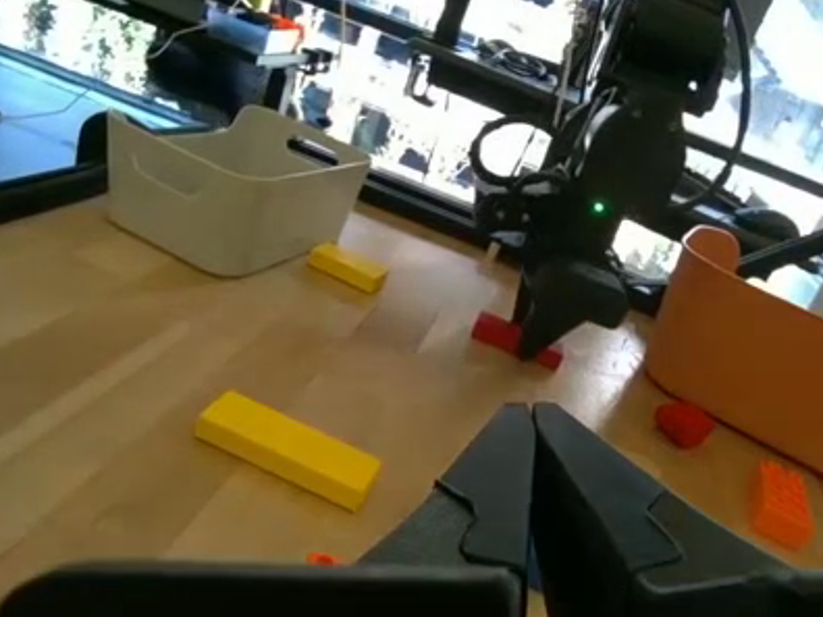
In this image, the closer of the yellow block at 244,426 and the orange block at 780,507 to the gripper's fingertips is the yellow block.
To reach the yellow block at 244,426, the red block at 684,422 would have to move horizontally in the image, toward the left.
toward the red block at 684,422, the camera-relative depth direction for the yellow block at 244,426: farther
